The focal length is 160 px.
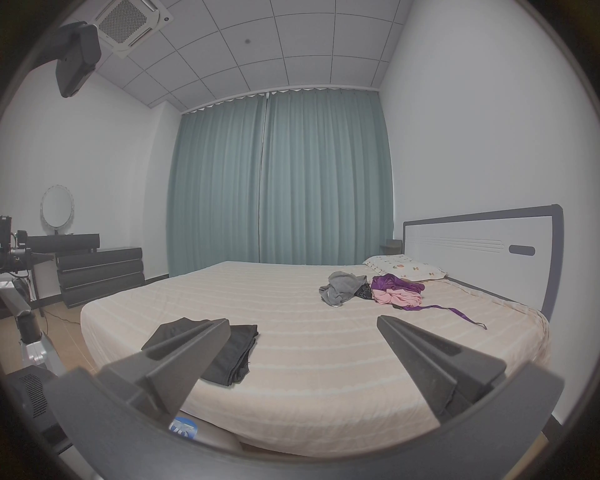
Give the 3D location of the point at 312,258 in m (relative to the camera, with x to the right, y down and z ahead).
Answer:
(0.149, 0.224, 1.974)

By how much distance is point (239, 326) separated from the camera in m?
0.473

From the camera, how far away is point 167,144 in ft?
6.319

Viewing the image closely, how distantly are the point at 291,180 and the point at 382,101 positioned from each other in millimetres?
1817

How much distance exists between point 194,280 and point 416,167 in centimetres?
213.2

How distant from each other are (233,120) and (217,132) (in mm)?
308

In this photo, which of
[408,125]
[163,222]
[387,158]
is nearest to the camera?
[408,125]

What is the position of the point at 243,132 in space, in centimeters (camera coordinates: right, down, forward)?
(-80.1, -152.3, 197.7)

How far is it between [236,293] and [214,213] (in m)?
1.633

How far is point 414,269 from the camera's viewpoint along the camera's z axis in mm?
971

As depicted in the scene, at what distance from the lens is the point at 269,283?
3.370ft

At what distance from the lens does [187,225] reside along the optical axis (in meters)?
2.118

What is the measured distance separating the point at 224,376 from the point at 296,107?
2721mm

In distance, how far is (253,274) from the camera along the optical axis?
1234mm

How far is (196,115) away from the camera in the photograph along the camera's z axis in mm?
2059

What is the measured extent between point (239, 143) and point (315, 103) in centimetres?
122.0

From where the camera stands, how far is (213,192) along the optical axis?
2052 millimetres

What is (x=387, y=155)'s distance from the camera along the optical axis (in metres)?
1.820

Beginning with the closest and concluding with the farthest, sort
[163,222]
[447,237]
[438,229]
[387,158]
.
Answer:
[447,237]
[438,229]
[387,158]
[163,222]

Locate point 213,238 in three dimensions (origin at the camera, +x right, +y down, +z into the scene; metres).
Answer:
(-1.190, -0.019, 2.075)

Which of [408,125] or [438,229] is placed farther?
[408,125]

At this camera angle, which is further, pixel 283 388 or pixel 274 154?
pixel 274 154
